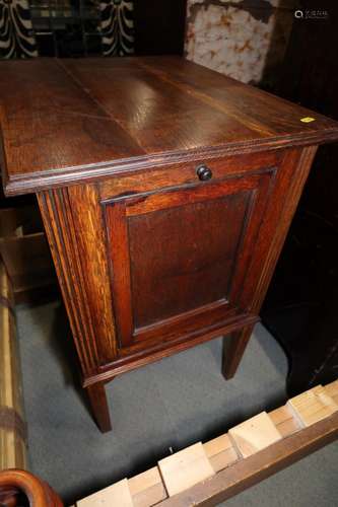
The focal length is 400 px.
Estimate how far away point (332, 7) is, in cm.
85.6
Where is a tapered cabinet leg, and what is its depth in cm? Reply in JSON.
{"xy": [234, 350], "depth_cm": 110.4}
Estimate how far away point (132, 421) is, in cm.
113.2
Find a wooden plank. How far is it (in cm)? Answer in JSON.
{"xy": [185, 468], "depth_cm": 77.1}
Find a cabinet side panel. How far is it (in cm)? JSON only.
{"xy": [80, 271], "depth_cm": 65.9}
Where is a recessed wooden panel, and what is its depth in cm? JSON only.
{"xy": [182, 256], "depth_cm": 74.5}
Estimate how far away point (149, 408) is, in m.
1.163
